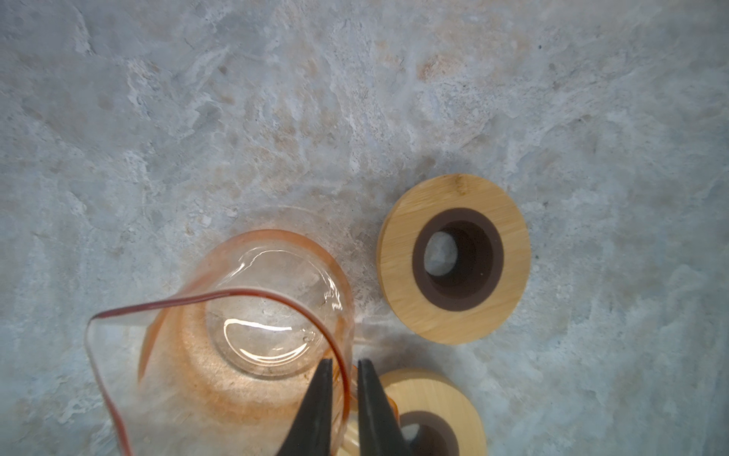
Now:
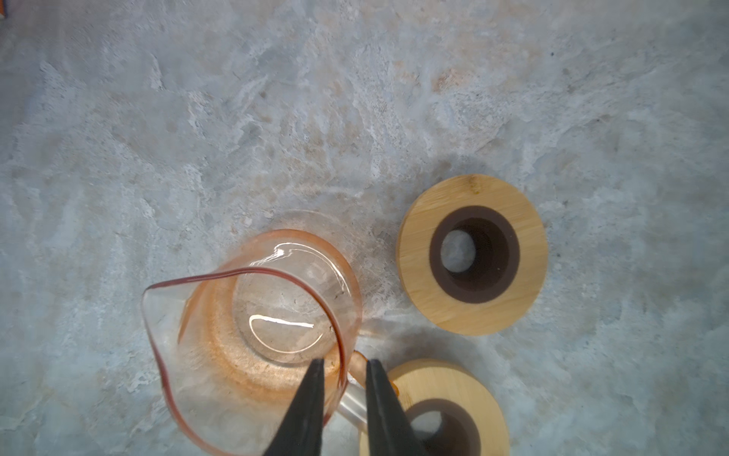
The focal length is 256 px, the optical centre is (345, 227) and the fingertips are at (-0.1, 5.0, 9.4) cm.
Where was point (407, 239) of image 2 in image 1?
[389, 243]
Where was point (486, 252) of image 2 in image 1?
[468, 255]
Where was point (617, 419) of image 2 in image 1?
[582, 413]
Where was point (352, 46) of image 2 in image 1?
[330, 20]
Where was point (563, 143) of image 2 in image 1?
[546, 142]
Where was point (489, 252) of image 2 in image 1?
[472, 255]
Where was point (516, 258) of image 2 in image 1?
[500, 264]
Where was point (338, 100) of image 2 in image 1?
[313, 83]
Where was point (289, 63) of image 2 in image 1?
[255, 34]
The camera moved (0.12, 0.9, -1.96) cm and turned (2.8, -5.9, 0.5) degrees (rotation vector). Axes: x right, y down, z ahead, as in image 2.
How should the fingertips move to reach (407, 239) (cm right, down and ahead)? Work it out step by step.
Same point in image 1: (389, 243)
Lens distortion: small
With the camera's turn undone = (389, 243) rotated by (-2.8, 5.9, -0.5) degrees = (417, 256)
Shift in y = 256 - 239 = 17 px
Pixels from centre = 256 - 227 = 29 px
Depth = (focal length * move down - pixels from centre * move ahead) / shift = (256 * 0.9 - 29 * (-1.96)) / 17 = (230.4 - (-56.84)) / 17 = 287.24 / 17 = 16.9 cm
Right of the camera = (x - centre x) * depth / focal length = (407 - 345) * 16.9 / 256 = 4.1 cm
Down from the camera = (y - centre y) * depth / focal length = (239 - 227) * 16.9 / 256 = 0.8 cm
From the fingertips = (right, down, depth) - fingertips = (4.1, 0.8, 16.9) - (-0.1, 5.0, 9.4) = (4.2, -4.2, 7.5) cm
Is that point where the fingertips would close? no
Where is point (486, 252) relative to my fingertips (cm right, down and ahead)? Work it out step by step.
Same point in image 1: (468, 255)
Lens distortion: small
With the camera's turn undone = (468, 255) rotated by (-2.8, 5.9, -0.5) degrees = (504, 268)
Shift in x = 504 - 486 = 18 px
Pixels from centre = 504 - 345 = 159 px
Depth = (focal length * move right - pixels from centre * move ahead) / shift = (256 * 0.12 - 159 * (-1.96)) / 18 = (30.72 - (-311.64)) / 18 = 342.36 / 18 = 19.0 cm
Right of the camera = (x - centre x) * depth / focal length = (486 - 345) * 19.0 / 256 = 10.5 cm
Down from the camera = (y - centre y) * depth / focal length = (252 - 227) * 19.0 / 256 = 1.9 cm
From the fingertips = (right, down, depth) - fingertips = (10.5, 1.9, 19.0) - (-0.1, 5.0, 9.4) = (10.6, -3.1, 9.6) cm
Is that point where the fingertips would close? no
